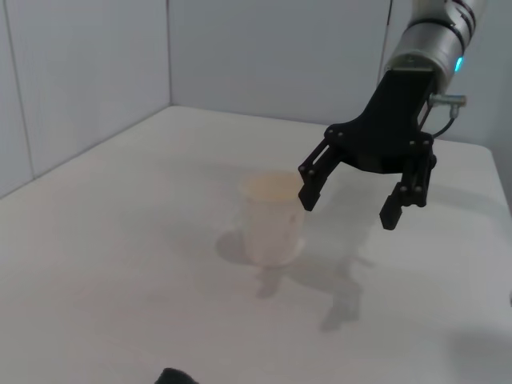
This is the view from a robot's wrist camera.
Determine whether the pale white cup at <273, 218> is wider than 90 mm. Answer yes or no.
no
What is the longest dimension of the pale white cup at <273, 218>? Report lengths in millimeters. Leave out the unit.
96
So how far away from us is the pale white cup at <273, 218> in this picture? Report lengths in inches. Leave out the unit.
17.9
